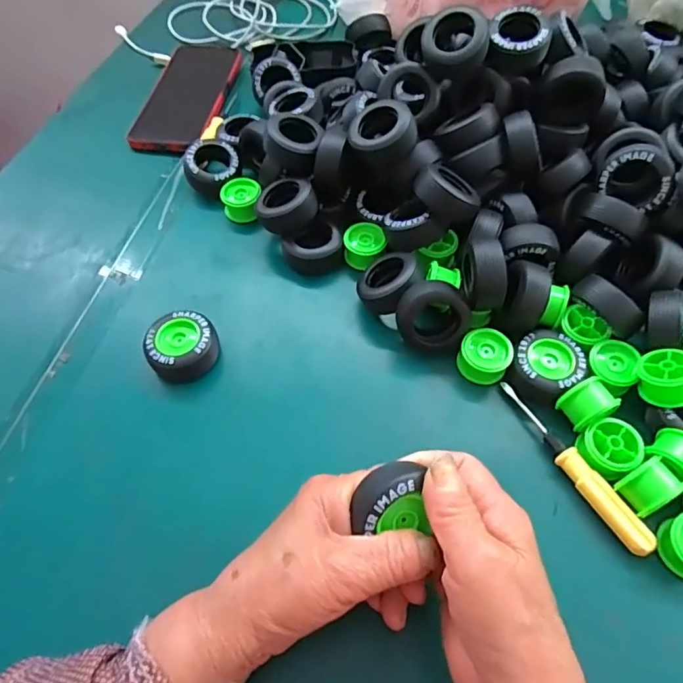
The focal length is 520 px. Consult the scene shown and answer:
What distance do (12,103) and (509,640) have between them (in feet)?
4.51

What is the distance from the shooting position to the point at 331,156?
390mm

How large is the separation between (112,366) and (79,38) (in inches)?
44.75

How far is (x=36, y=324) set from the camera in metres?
0.39

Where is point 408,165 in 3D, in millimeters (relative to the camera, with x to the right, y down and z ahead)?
(50, -132, 388)

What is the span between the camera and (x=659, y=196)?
1.198 feet

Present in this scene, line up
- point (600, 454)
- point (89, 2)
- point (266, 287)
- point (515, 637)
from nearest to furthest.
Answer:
point (515, 637), point (600, 454), point (266, 287), point (89, 2)

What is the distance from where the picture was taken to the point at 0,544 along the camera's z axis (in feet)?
1.00

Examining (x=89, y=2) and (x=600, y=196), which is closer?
(x=600, y=196)

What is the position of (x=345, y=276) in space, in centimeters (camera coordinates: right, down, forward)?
(0.3, -5.2, 41.3)

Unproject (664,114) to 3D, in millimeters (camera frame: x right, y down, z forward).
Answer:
(260, -183, 418)

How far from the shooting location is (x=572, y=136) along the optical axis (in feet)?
1.41

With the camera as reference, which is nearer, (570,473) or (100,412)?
(570,473)

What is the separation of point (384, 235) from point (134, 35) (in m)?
0.45

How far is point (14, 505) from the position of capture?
319 mm

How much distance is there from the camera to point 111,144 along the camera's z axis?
504mm

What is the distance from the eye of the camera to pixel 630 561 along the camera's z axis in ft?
0.97

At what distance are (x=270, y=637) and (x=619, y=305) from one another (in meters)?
0.29

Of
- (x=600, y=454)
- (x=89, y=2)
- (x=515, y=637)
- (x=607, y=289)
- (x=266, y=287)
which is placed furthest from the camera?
(x=89, y=2)

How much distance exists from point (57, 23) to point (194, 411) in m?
1.16

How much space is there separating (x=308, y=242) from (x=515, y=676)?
32.1cm

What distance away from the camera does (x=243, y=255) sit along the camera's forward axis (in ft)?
1.43

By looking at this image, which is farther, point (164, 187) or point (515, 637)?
point (164, 187)
